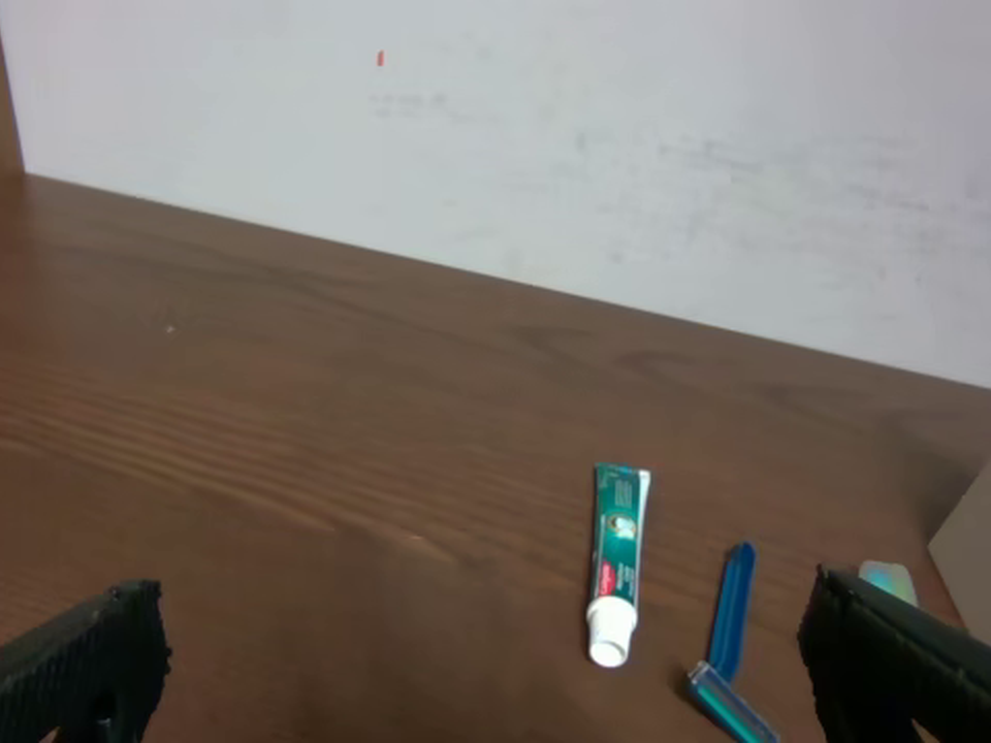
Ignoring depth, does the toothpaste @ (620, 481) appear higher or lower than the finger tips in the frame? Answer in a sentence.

The toothpaste @ (620, 481) is higher in the frame.

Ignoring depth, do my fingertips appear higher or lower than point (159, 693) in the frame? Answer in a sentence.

In the frame, the fingertips appear higher than point (159, 693).

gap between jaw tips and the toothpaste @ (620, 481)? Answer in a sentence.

Measured at the fingertips, my distance to the toothpaste @ (620, 481) is 0.290 meters.

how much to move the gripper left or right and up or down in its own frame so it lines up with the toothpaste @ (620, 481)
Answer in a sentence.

The alignment correction needed for the toothpaste @ (620, 481) in gripper coordinates is 0.082 meters right and 0.146 meters down.

